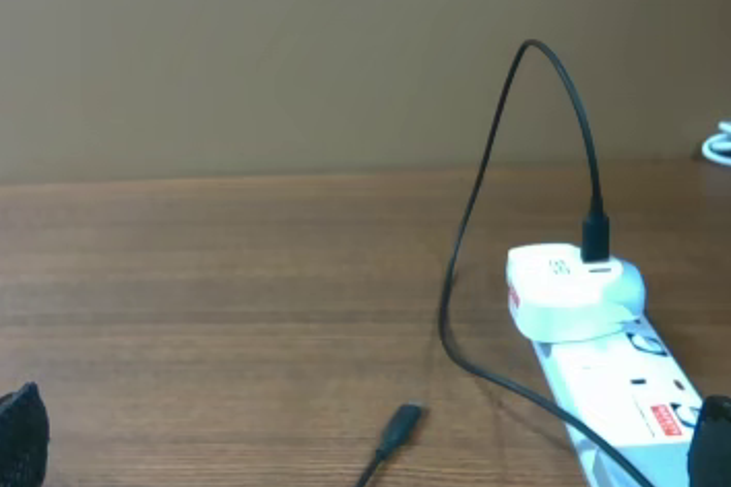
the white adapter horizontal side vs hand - Right
